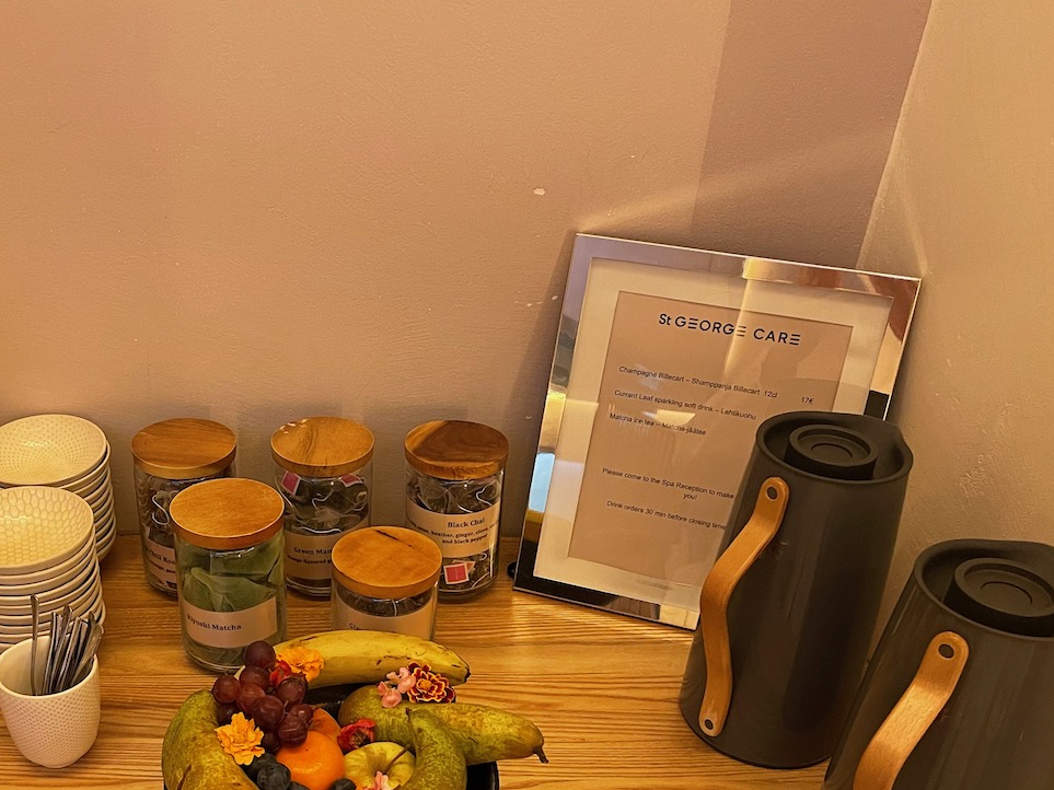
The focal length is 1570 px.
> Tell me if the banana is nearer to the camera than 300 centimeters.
yes
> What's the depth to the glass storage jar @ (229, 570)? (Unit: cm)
114 centimeters
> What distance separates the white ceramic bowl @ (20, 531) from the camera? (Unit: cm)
120 centimeters
